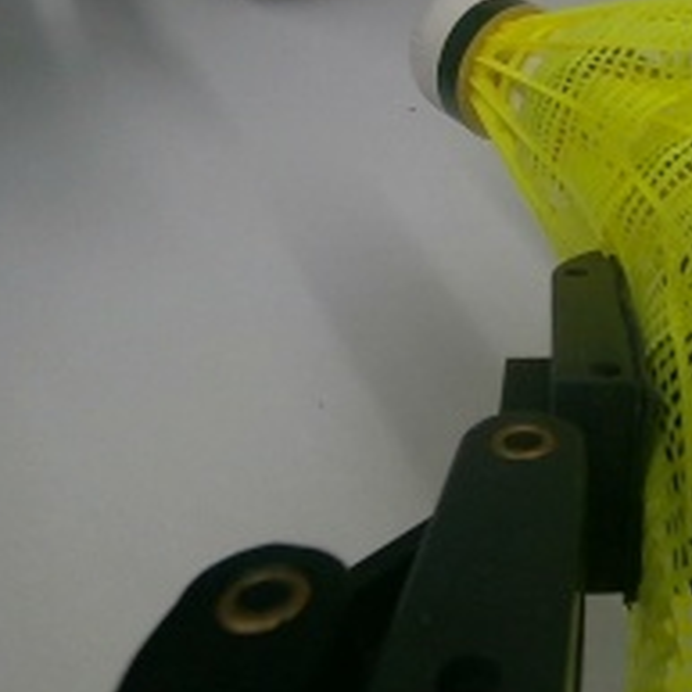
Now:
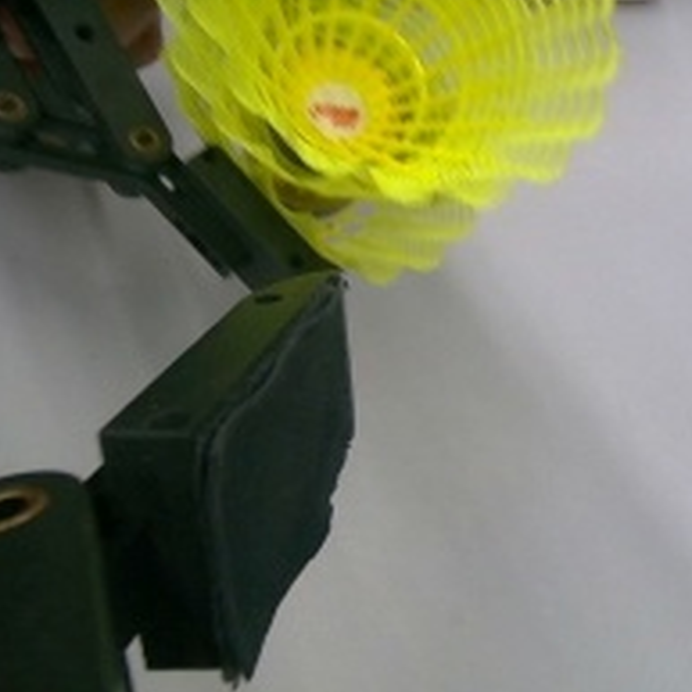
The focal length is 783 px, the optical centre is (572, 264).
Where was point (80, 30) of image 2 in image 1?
moved
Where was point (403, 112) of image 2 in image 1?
moved
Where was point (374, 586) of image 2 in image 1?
out of view
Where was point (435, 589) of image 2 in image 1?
out of view
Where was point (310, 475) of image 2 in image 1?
on the gripper
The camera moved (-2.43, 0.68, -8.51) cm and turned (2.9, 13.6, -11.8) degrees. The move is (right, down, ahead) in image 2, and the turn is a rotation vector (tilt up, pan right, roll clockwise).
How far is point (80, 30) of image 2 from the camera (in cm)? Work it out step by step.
In image 1: it moved, so can't triangulate
Depth by eye: about 15.1 cm
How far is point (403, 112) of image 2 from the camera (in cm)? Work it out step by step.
In image 1: it moved, so can't triangulate
Depth by eye: about 18.6 cm
